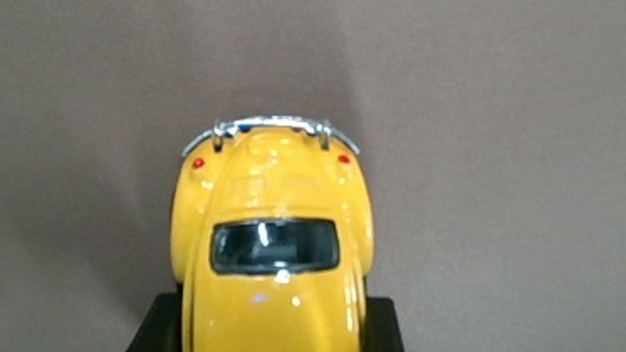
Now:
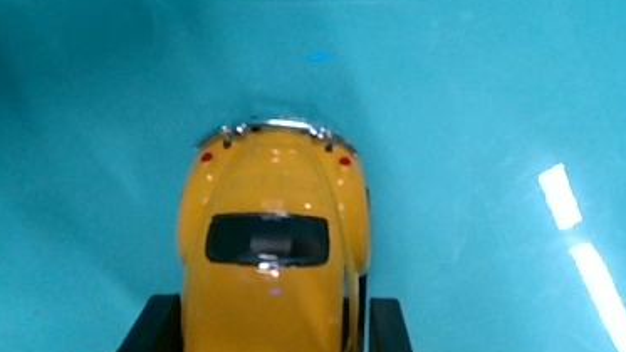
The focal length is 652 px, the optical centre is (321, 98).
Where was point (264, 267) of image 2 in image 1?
moved
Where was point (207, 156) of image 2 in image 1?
moved
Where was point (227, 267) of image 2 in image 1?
moved
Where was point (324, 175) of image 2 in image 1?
moved
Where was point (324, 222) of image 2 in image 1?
moved
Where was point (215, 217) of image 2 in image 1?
moved
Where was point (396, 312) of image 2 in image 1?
on the gripper
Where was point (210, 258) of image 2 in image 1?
moved
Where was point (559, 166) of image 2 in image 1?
out of view
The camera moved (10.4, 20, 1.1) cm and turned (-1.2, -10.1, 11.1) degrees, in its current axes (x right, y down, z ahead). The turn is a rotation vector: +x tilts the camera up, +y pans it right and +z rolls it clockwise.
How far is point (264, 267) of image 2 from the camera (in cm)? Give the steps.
In image 1: it moved, so can't triangulate
Depth: about 13.3 cm
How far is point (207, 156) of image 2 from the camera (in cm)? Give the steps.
In image 1: it moved, so can't triangulate
Depth: about 15.2 cm
